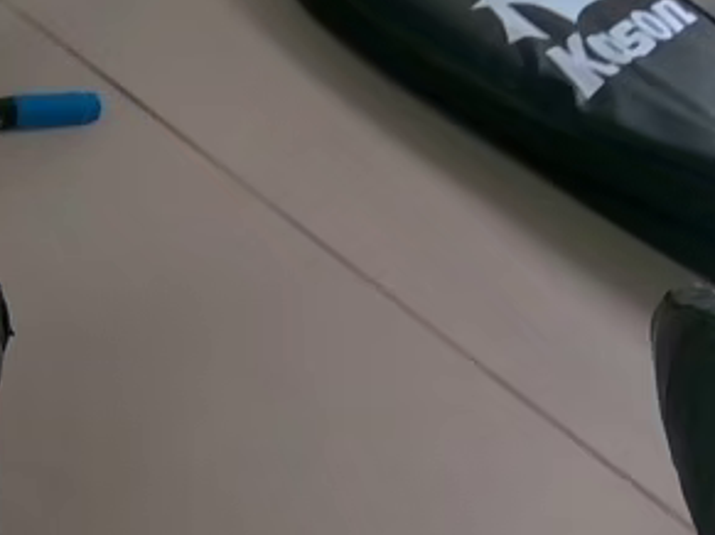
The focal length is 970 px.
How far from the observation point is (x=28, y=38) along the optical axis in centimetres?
35.8

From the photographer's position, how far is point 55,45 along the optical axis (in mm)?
360

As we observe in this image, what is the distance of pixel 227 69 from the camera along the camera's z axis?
391 mm

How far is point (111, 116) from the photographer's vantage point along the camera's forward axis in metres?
0.343

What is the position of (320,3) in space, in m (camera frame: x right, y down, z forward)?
(-0.017, -0.120, 0.436)

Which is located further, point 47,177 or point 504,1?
point 504,1

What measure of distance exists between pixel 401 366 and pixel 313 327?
0.030m

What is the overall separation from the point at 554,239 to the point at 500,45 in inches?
3.28

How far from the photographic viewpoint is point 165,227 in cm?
31.4

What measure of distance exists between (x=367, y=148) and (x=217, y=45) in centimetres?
7.9

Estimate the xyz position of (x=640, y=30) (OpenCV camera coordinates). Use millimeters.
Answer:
(129, -109, 462)

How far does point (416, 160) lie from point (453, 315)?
0.275 ft

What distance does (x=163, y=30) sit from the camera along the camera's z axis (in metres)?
0.395

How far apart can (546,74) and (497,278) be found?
94 mm

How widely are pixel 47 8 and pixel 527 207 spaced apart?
0.209 metres

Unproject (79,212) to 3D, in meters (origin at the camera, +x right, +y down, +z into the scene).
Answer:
(-0.090, -0.018, 0.304)

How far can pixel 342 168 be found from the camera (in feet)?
1.217

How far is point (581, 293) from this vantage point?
1.207 ft

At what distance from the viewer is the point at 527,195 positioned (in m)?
0.402
